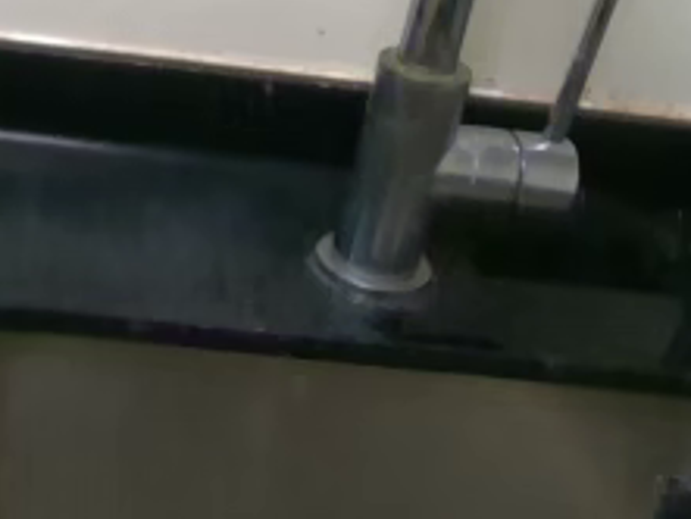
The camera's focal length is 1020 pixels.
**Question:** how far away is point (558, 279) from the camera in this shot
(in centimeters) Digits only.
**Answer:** 45.8

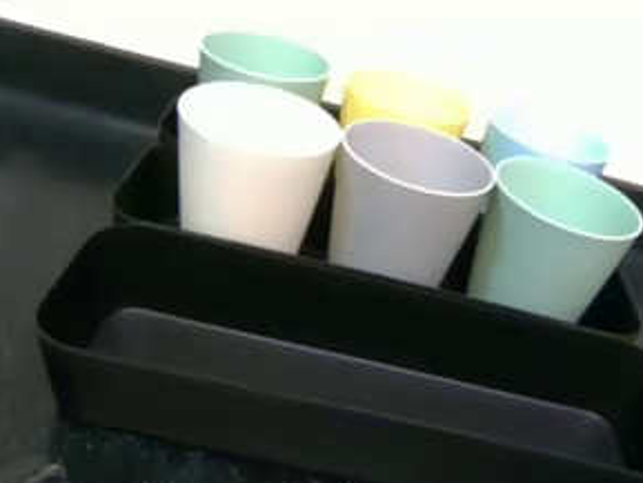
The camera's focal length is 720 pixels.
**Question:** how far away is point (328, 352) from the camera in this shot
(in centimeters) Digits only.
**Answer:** 35.1

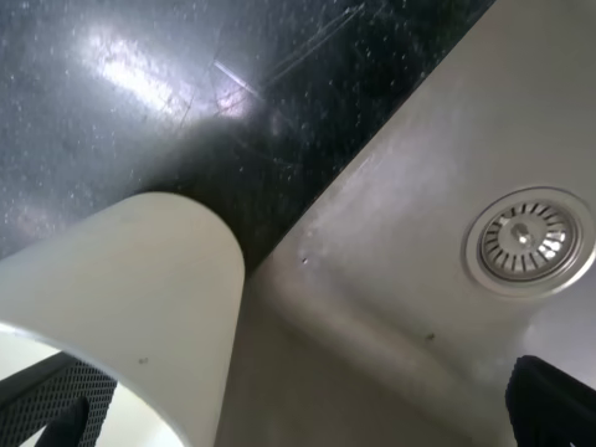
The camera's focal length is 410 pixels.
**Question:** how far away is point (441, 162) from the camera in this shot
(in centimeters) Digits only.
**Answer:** 13.5

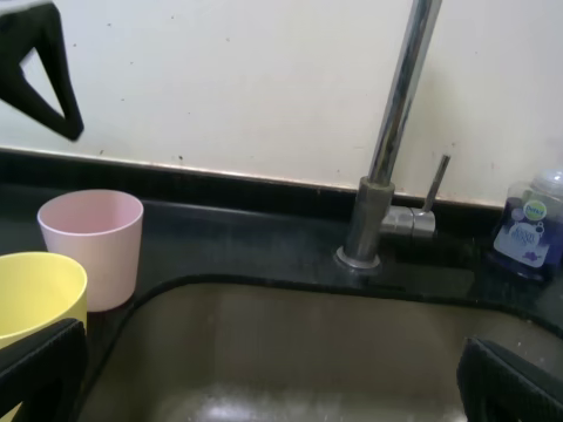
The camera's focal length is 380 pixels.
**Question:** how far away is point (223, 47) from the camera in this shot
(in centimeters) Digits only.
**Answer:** 47.7

